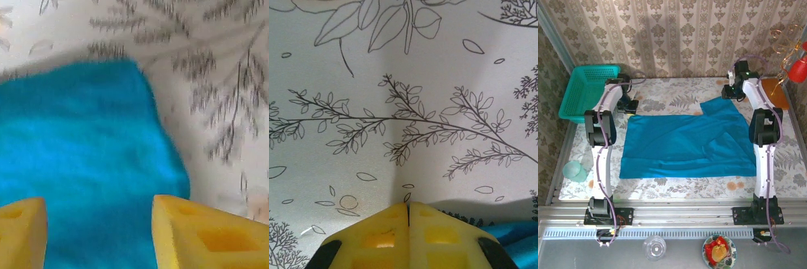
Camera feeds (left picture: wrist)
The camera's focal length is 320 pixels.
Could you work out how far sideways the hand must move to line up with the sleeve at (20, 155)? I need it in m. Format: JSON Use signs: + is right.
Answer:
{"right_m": -0.03}
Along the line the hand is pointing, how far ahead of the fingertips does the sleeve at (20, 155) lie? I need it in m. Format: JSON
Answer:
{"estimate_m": 0.05}
